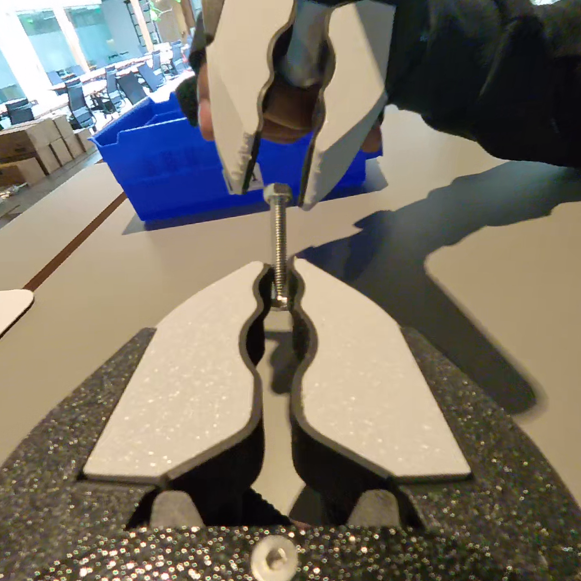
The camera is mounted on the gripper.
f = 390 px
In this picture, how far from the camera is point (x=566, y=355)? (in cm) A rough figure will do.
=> That's 21 centimeters.
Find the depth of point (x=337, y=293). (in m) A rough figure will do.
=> Roughly 0.11 meters from the viewpoint.
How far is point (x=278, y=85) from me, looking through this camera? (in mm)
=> 202 millimeters.
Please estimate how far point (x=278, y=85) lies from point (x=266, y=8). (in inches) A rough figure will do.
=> Roughly 2 inches.
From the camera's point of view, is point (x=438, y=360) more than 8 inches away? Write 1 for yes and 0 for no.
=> 0
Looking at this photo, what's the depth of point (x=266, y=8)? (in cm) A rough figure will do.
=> Looks like 15 centimeters.
